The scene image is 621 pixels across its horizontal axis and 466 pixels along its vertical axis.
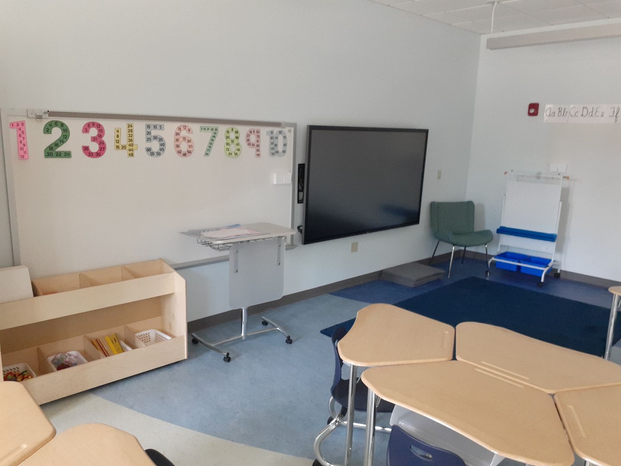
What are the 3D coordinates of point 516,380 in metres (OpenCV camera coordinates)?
(0.87, 0.62, 2.05)

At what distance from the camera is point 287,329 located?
4.15 metres

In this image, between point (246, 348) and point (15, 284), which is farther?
point (246, 348)

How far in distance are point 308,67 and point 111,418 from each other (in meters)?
3.21

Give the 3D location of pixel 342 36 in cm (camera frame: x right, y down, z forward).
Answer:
(30, -186, 459)

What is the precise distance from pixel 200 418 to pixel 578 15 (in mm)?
5532

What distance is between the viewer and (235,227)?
391cm

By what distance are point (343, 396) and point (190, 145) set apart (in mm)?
2185

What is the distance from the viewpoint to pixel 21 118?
9.43 feet

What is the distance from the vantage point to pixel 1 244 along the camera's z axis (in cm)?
294

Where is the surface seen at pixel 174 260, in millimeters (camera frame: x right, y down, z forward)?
(-1044, 211, 3738)

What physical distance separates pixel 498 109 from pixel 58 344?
571cm

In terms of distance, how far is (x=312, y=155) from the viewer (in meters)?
4.43

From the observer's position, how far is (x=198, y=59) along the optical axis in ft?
11.8

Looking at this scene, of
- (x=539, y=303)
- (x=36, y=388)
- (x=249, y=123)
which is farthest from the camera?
(x=539, y=303)

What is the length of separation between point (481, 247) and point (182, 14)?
16.6ft

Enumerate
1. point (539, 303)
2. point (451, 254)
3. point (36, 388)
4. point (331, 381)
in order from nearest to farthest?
point (36, 388)
point (331, 381)
point (539, 303)
point (451, 254)

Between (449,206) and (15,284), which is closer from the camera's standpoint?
(15,284)

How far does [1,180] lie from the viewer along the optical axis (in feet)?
9.44

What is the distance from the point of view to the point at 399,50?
521cm

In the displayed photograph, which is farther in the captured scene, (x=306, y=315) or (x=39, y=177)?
(x=306, y=315)

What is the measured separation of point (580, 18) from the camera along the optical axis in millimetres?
5410

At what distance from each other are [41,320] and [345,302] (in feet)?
9.07
